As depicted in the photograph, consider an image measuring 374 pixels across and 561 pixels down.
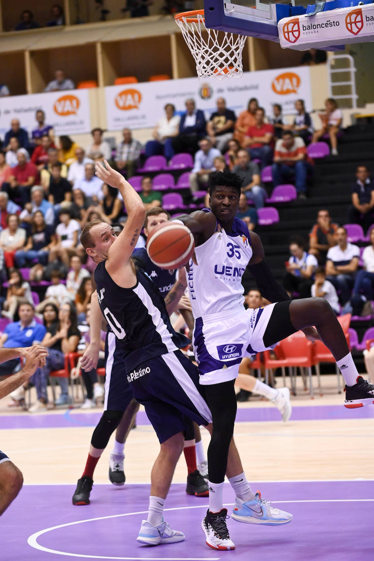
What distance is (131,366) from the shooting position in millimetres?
5118

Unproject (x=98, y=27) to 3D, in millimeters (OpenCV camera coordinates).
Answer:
(-2269, -6524, 21974)

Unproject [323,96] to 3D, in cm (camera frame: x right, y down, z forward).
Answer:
(285, -384, 1778)

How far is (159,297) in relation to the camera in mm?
5240

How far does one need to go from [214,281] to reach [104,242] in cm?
84

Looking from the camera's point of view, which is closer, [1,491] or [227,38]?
[1,491]

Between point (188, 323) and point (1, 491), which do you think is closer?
point (1, 491)

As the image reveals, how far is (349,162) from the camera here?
1647cm

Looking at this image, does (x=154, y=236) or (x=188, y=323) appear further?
(x=188, y=323)

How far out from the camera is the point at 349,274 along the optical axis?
13607mm

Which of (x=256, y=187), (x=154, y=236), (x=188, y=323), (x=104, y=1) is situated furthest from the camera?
(x=104, y=1)

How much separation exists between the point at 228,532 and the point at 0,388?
162 cm

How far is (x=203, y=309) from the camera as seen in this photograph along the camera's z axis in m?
4.94

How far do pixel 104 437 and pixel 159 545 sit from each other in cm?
151

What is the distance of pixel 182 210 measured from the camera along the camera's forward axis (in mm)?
16342

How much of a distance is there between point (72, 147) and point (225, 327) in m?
15.2

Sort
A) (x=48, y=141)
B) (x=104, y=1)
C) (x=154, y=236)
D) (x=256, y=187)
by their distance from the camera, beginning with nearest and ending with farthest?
(x=154, y=236), (x=256, y=187), (x=48, y=141), (x=104, y=1)

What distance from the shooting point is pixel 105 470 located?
7.76 metres

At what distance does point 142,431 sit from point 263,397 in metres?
2.75

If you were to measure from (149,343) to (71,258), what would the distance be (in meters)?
10.4

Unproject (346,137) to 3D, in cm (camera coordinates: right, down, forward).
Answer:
(316, -285, 1698)

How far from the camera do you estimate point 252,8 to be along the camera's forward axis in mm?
6047

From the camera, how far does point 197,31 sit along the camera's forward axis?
22.9 feet
